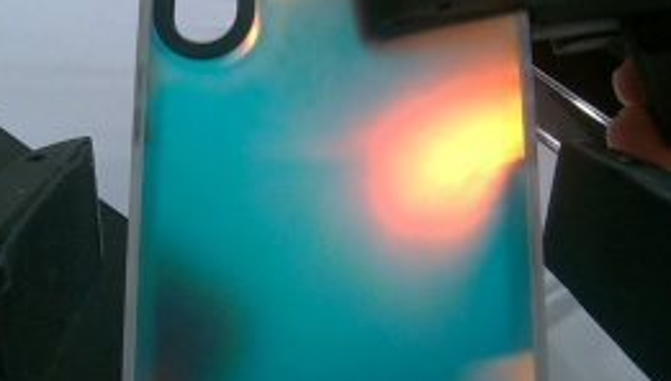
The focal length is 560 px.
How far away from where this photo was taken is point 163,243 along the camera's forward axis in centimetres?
9.4

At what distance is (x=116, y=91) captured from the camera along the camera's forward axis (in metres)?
0.258

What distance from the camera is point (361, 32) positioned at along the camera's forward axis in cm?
9.9

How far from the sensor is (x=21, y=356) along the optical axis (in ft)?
0.229

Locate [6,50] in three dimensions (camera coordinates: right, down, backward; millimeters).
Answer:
(-154, -66, -241)

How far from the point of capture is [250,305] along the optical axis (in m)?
0.095

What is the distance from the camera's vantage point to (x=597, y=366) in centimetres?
26.9

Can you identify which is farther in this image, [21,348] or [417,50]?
[417,50]

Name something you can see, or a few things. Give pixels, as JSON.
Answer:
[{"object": "iridescent phone case", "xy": [338, 240]}]

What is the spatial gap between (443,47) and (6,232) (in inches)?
3.01

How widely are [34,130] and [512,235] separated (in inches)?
7.63

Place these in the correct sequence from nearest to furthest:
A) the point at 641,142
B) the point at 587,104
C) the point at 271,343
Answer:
the point at 271,343, the point at 641,142, the point at 587,104

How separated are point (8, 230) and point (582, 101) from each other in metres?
0.328

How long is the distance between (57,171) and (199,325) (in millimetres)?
35

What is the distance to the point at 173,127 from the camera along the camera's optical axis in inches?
3.74

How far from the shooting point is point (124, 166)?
0.219 meters

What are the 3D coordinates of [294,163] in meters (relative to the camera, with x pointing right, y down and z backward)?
(-0.007, -0.005, -0.097)

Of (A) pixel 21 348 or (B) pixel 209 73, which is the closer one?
(A) pixel 21 348
